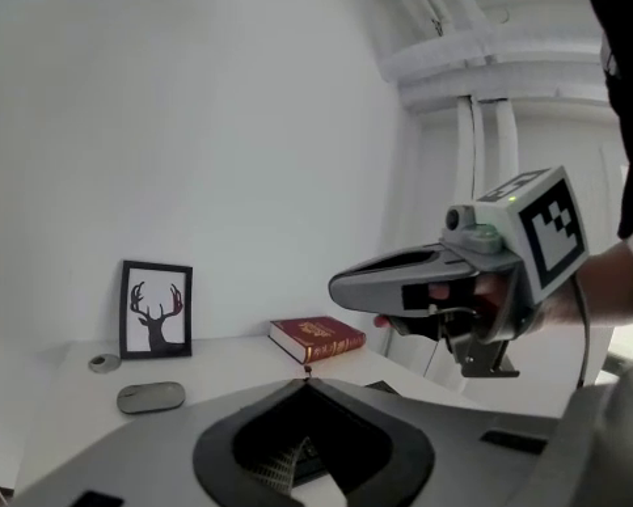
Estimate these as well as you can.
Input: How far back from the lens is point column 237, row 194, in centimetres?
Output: around 46.6 centimetres
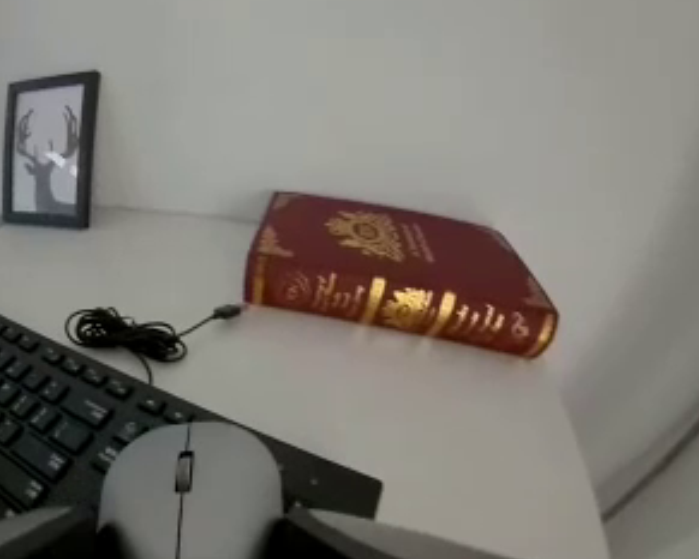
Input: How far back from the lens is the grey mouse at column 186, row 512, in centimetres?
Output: around 7.9 centimetres
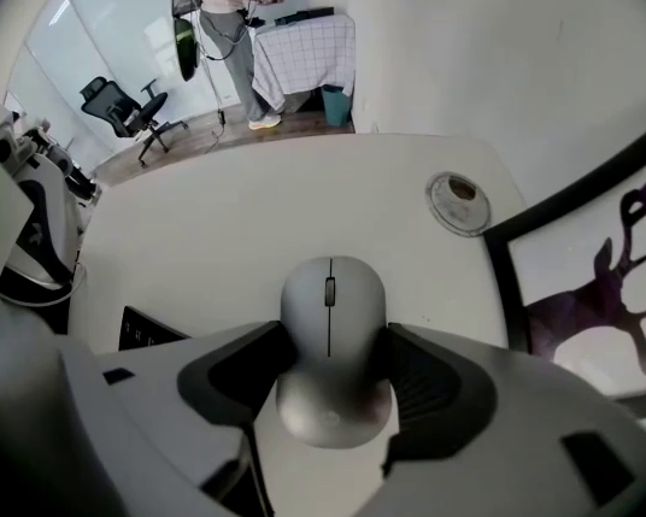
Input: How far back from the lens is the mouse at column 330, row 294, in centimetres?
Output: around 9.5 centimetres
